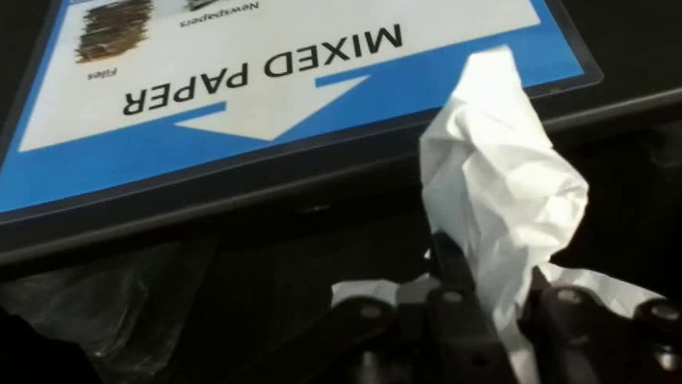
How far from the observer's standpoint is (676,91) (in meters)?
0.229

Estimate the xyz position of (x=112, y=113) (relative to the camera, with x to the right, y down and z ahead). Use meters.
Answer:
(-0.117, -0.040, 0.304)

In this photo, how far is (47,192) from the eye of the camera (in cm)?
27.9

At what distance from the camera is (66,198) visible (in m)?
0.274

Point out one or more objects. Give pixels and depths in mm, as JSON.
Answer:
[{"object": "crumpled white paper", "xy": [499, 173], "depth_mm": 142}]

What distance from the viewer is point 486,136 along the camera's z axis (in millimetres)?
146

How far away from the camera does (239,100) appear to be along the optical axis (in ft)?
0.936

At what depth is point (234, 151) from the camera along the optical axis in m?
0.266

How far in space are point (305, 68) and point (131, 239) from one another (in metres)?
0.114

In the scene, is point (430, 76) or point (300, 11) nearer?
point (430, 76)

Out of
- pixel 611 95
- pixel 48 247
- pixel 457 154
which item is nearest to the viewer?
pixel 457 154

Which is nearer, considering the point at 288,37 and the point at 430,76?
the point at 430,76

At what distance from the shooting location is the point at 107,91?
0.316 m

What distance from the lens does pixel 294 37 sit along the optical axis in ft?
1.003

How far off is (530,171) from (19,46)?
34.2cm

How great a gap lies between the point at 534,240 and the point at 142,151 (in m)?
0.204

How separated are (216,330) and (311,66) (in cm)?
28.3

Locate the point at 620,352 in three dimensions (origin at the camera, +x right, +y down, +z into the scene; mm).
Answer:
(48, 28, 97)
